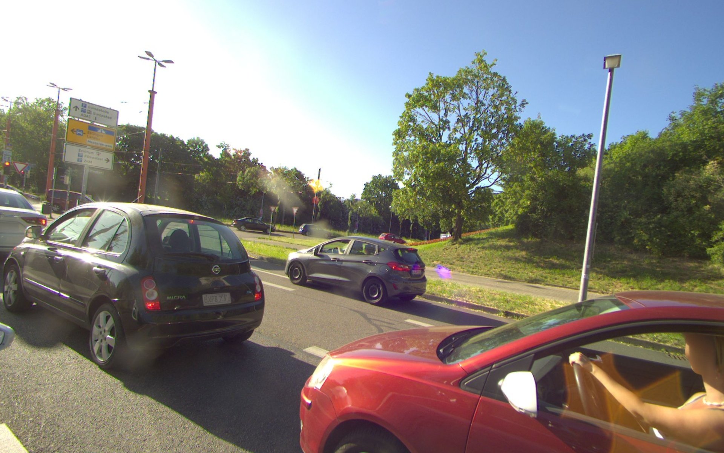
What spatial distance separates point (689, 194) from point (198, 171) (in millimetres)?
67087

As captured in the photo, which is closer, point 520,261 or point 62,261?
point 62,261

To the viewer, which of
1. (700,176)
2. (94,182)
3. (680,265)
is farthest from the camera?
(94,182)

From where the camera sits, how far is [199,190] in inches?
2943

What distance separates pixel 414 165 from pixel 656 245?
41.9 feet

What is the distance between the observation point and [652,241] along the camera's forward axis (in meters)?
16.8

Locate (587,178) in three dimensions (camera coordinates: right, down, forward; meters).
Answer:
(11.88, -2.95, 19.76)

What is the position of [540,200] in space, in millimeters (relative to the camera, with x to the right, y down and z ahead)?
(10407, -2038, 21888)

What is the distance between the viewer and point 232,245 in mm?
4421

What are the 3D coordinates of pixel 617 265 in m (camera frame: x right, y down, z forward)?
(11.35, 1.22, 16.61)

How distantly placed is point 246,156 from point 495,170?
6573 centimetres

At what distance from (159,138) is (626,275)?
6986 cm

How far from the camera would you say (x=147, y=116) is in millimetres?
29214

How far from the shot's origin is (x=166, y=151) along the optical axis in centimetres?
6320

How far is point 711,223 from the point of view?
16.2m

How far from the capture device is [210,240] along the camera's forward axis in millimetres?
4079

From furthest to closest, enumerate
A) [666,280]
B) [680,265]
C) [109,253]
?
1. [680,265]
2. [666,280]
3. [109,253]

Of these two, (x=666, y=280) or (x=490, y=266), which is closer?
(x=666, y=280)

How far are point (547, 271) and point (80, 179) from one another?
7034cm

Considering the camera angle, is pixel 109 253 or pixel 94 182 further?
pixel 94 182

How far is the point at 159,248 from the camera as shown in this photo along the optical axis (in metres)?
3.46

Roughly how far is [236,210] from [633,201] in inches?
2648

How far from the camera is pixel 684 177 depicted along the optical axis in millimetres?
18117
